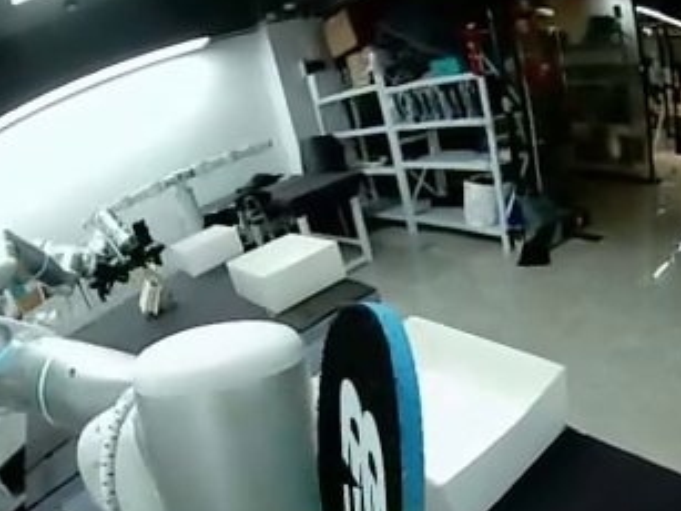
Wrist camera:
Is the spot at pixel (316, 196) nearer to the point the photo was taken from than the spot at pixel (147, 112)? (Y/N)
Y
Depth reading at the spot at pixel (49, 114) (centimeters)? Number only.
372
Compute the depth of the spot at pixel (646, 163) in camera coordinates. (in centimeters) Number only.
464
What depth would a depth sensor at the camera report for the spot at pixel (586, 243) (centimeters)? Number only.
333
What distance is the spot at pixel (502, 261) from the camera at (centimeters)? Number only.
337
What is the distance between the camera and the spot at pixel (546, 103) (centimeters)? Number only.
343
